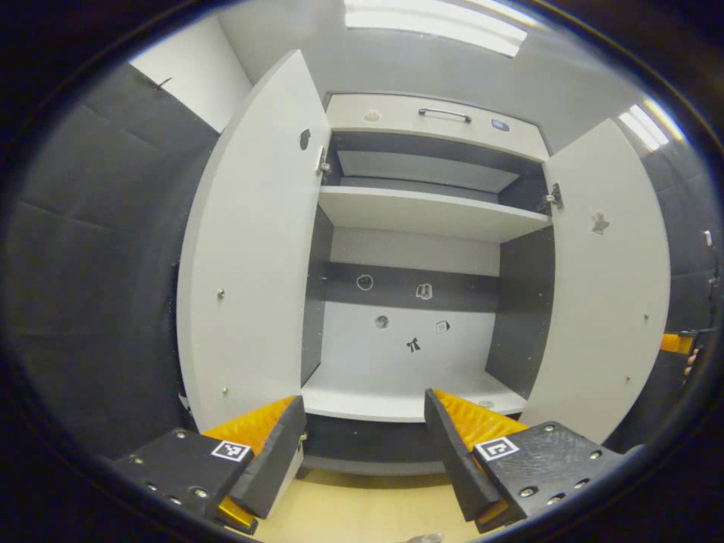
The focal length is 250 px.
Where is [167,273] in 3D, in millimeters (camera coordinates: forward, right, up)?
(802, -847, -3)

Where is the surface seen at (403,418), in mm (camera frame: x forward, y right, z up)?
(360, 77, -306)

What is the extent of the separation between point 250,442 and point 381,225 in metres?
0.62

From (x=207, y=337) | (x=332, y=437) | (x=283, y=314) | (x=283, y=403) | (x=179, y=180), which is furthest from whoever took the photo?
(x=179, y=180)

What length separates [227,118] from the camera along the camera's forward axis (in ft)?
4.02

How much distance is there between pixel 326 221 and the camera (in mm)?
574

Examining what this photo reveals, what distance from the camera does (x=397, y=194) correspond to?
432 mm

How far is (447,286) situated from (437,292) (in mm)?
36

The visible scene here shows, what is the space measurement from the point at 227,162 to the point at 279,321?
0.781 ft

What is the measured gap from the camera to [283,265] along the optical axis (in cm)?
31.8

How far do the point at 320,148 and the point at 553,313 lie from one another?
1.959 feet

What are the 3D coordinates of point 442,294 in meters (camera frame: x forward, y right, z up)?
(0.659, 0.230, -0.074)

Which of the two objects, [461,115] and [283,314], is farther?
[461,115]

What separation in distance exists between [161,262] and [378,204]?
0.94 metres

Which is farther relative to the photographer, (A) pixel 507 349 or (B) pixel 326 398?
(A) pixel 507 349

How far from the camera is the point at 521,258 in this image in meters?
0.54

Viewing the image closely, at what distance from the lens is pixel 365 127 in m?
0.44

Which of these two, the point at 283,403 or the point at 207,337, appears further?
the point at 207,337

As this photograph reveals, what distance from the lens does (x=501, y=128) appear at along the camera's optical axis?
1.390 feet

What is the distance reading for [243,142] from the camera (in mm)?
176

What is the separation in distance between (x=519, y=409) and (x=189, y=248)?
24.27 inches

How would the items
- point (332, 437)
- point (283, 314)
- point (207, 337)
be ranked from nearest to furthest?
point (207, 337)
point (283, 314)
point (332, 437)

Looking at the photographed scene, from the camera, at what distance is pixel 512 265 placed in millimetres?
584
